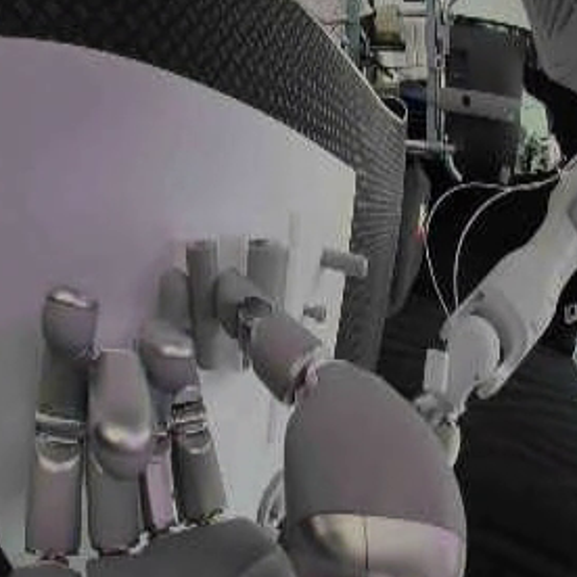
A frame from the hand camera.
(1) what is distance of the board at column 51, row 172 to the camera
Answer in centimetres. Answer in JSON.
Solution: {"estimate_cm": 7.5}
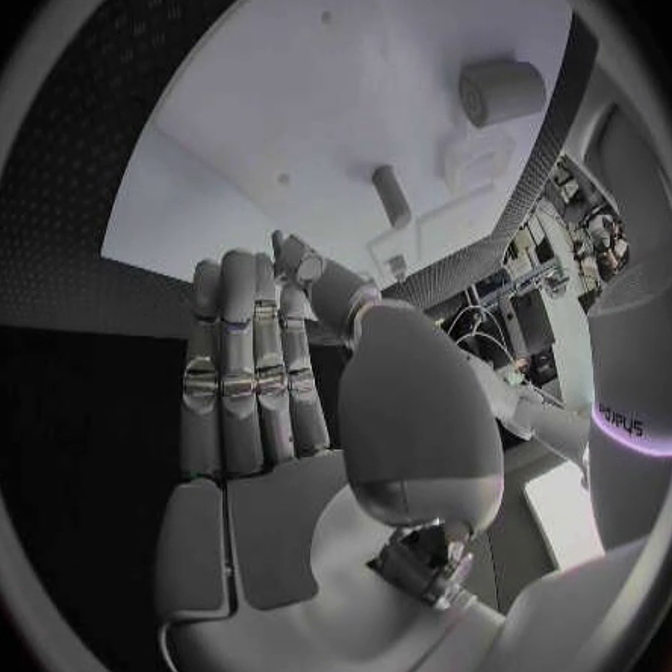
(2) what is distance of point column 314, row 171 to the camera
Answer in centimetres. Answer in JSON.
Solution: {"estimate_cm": 12.0}
